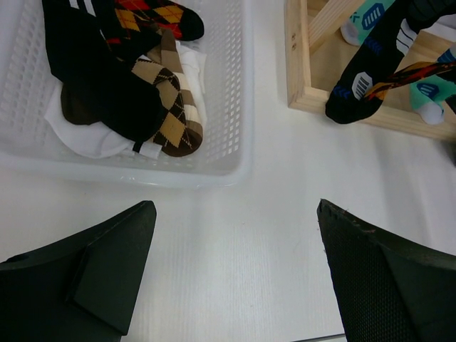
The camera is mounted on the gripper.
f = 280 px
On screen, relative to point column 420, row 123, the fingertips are lower.
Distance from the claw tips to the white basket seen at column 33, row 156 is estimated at 22 cm.
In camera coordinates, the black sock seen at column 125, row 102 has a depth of 35 cm.
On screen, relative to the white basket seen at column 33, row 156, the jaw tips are lower.
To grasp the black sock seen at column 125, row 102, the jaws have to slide left.
